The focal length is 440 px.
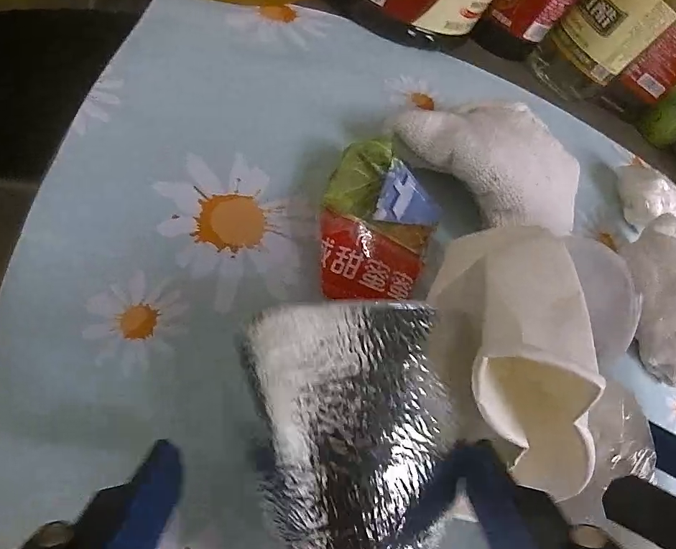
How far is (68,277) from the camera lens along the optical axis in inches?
5.39

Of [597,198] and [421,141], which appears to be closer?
[421,141]

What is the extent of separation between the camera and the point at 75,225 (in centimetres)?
14.5

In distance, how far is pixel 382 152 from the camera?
17.4cm

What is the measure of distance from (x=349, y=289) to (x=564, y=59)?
0.26 metres

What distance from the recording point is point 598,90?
28.2cm

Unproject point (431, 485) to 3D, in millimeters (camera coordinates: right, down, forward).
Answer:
(23, 51, 98)

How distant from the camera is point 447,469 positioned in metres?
0.10

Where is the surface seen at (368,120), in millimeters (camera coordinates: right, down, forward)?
(16, -77, 213)

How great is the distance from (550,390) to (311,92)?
17.8 centimetres

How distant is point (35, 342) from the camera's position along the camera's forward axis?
0.12m

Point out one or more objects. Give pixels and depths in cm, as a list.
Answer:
- crushed white paper cup (532,369): 9.3 cm
- silver foil bag (353,428): 9.7 cm

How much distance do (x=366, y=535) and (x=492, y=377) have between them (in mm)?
48

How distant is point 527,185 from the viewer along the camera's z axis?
6.70 inches

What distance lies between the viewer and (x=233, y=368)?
0.473ft

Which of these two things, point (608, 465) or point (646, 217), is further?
point (646, 217)

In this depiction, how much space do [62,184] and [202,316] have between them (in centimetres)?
8.1

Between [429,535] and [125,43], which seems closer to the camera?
[429,535]
